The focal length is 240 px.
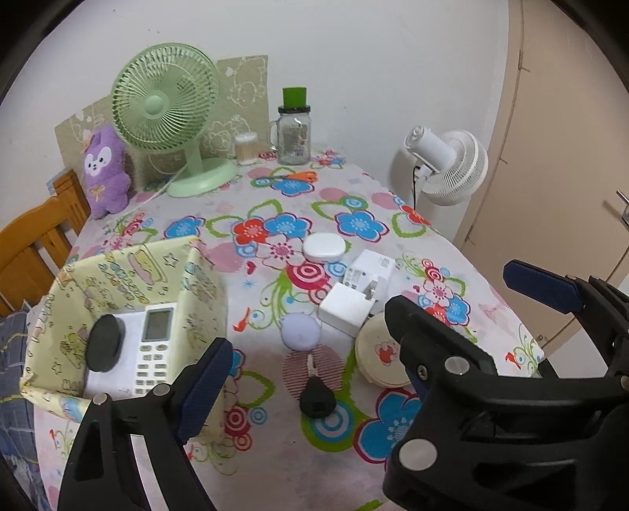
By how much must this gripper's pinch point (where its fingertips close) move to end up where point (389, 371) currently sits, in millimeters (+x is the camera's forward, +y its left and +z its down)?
(66, -65, 52)

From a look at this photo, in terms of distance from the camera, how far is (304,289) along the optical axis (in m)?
0.277

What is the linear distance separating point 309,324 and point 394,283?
0.120m

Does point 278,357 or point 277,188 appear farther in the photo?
point 277,188

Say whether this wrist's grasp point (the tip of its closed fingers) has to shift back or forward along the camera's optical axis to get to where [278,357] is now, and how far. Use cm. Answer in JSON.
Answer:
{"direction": "forward", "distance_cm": 8.9}

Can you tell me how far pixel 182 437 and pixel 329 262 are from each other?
260mm

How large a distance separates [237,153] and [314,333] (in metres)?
0.492

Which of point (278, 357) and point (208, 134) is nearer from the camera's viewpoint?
point (278, 357)

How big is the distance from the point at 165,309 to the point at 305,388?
0.162 m

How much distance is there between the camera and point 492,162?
861mm

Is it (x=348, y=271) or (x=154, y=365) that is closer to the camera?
(x=154, y=365)

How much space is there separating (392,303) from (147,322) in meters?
0.236

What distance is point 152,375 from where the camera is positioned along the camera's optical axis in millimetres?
165

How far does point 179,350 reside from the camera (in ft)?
0.399

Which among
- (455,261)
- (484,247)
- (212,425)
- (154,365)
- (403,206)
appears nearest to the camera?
(212,425)

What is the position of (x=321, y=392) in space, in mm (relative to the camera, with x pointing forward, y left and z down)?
(192, -4, 102)

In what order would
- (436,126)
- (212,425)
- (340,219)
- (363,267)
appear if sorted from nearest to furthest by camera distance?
(212,425) < (363,267) < (340,219) < (436,126)

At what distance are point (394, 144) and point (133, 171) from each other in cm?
83.1

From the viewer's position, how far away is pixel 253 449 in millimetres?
158

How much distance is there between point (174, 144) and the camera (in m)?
0.332

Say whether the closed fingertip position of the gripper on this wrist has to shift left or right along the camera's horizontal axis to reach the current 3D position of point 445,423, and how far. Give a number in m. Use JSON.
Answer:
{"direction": "right", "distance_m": 0.028}

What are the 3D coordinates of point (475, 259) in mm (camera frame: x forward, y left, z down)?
(1189, -920, -91)

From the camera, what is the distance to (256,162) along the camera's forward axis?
53.8 centimetres

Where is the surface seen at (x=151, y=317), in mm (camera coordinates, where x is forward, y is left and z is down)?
(207, 173, 44)

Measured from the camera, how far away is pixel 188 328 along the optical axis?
13.7cm

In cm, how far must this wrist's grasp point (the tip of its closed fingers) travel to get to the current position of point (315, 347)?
10.4

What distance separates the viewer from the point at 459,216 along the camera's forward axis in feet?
3.946
